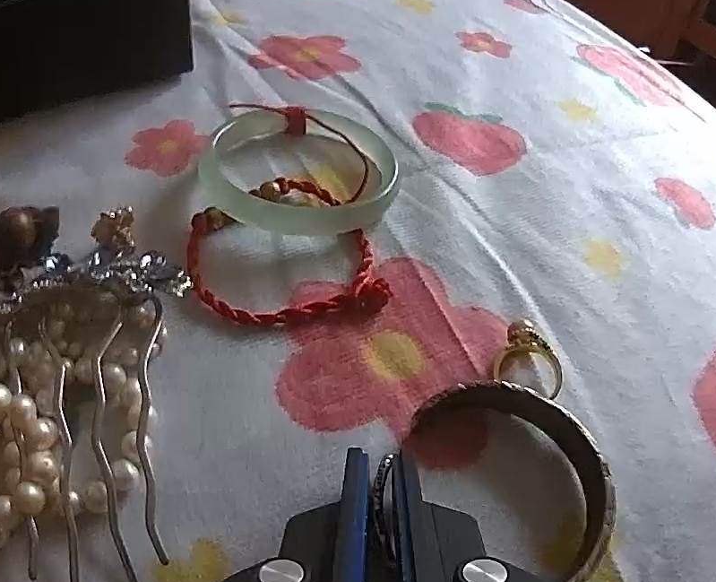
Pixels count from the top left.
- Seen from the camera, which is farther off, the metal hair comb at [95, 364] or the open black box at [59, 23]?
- The open black box
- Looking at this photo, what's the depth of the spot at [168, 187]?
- 7.4 inches
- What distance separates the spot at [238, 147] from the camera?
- 8.1 inches
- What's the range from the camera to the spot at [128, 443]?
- 4.8 inches
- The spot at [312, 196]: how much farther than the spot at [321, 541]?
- 4.1 inches
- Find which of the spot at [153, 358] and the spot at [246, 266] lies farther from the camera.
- The spot at [246, 266]
